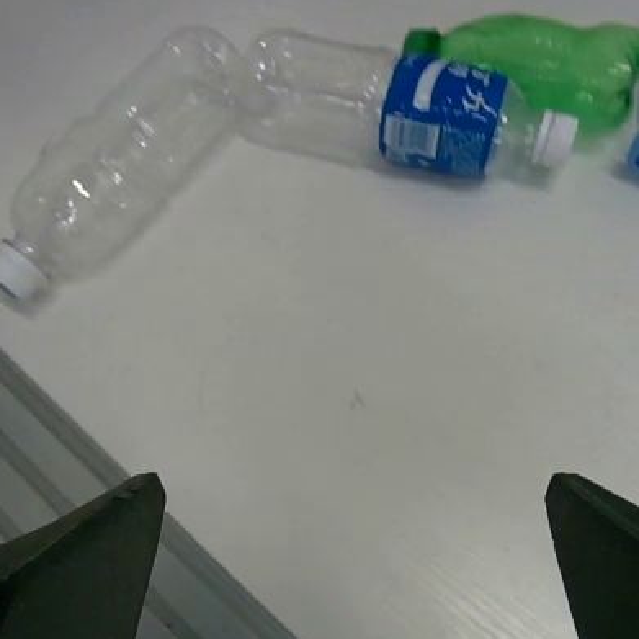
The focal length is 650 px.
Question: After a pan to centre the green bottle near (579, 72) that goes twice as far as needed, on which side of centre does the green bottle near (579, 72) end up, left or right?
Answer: Left

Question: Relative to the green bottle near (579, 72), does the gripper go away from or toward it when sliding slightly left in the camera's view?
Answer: Away from

